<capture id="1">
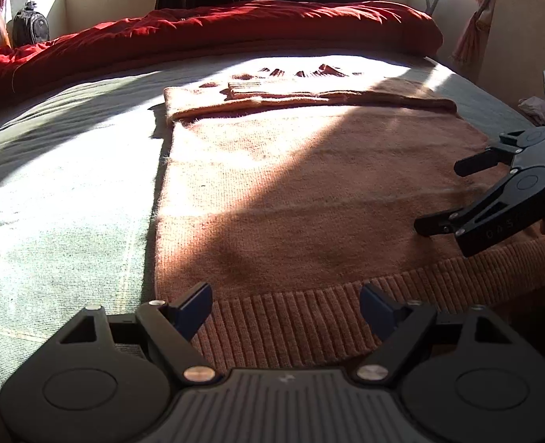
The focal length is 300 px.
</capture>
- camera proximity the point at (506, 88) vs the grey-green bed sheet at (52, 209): grey-green bed sheet at (52, 209)
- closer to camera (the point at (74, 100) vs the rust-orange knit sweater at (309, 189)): rust-orange knit sweater at (309, 189)
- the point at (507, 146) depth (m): 0.207
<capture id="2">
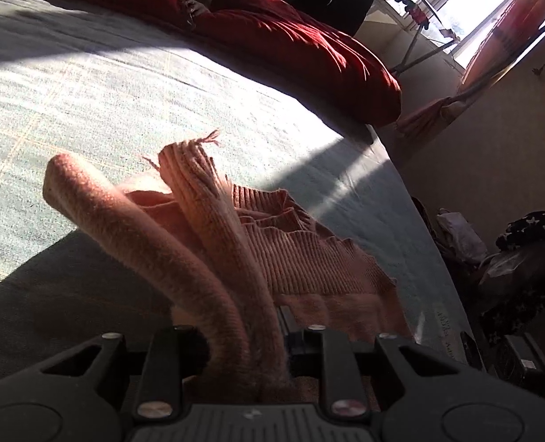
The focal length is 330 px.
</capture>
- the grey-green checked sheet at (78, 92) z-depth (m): 0.344
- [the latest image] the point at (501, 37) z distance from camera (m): 1.400
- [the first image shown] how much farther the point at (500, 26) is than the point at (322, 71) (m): 0.583
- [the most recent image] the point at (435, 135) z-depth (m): 1.873
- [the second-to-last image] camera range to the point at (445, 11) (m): 1.627
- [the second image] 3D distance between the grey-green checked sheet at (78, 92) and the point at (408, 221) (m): 0.737
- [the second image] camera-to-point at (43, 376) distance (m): 0.058
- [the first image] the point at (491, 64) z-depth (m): 1.339
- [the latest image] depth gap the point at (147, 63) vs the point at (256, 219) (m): 0.103
